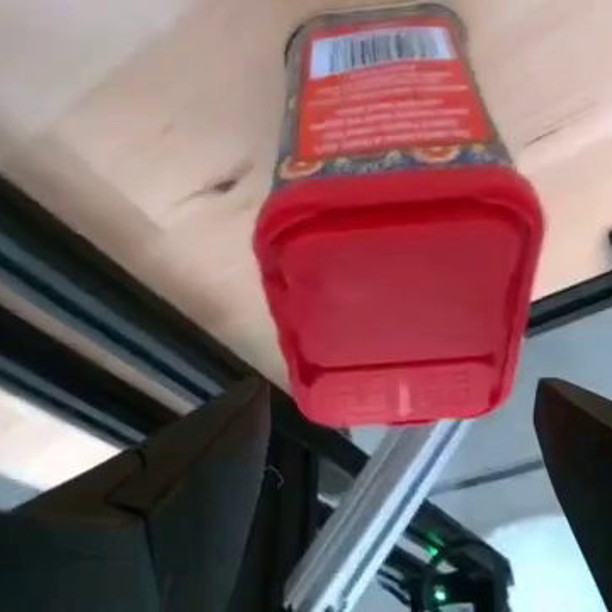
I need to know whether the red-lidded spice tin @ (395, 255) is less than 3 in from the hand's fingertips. Yes
